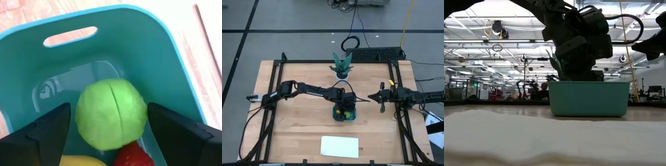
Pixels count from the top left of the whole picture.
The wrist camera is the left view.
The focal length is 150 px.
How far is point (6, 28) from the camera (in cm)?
12.4
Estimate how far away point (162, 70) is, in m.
0.098
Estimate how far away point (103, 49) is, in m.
0.124
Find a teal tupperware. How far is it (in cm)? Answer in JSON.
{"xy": [17, 69], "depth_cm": 9.3}
